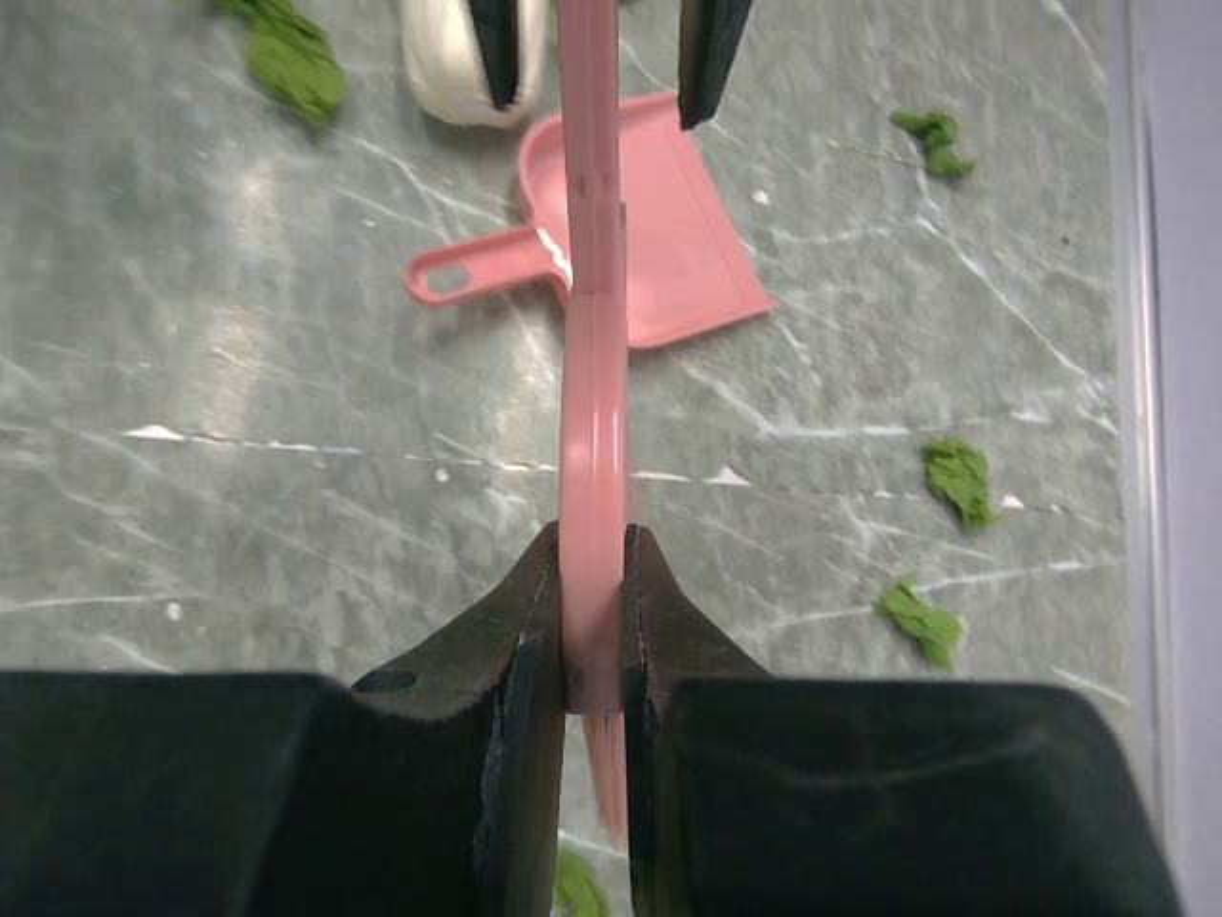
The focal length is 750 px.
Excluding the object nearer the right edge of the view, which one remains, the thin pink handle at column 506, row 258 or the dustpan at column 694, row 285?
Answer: the thin pink handle
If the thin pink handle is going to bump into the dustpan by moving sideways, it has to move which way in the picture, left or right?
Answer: right
